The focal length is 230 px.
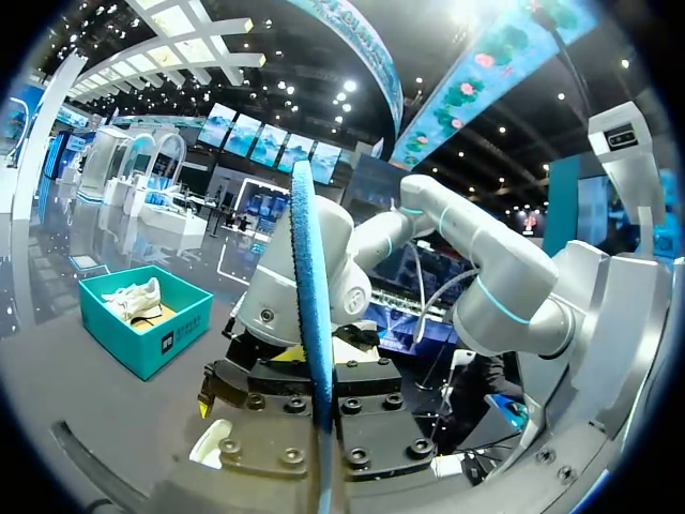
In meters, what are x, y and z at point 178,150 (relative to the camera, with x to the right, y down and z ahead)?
(-3.859, -2.610, 4.160)

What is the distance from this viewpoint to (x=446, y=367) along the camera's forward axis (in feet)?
7.289

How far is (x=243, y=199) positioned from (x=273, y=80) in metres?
3.574

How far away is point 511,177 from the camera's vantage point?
447.6 centimetres

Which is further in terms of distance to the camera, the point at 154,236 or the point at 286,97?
the point at 286,97

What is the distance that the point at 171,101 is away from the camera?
16.164ft

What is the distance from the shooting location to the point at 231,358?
0.811 feet

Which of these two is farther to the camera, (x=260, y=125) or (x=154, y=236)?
(x=260, y=125)

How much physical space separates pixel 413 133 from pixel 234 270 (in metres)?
4.927

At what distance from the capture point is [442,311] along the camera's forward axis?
2.456 meters

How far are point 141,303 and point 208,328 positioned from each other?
0.271m

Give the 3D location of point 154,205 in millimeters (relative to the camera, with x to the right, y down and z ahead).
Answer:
(-4153, -1181, 3919)

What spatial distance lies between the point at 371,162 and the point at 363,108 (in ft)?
11.452

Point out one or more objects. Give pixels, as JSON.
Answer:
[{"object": "insole", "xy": [308, 311]}]

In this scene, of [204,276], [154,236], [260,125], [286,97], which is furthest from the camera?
[260,125]

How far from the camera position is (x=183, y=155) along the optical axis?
436.3 centimetres

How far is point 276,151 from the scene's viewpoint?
6049 mm

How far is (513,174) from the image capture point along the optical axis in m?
4.320
